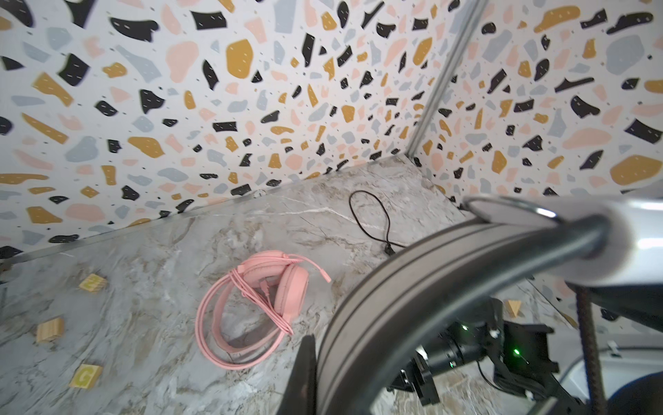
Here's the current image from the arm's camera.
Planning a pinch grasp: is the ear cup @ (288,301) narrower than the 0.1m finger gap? Yes.
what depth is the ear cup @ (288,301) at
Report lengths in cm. It's about 44cm away.
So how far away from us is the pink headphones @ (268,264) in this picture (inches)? The pink headphones @ (268,264) sits about 18in away.
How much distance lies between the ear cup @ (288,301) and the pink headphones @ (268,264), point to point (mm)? Best guess: 81mm.
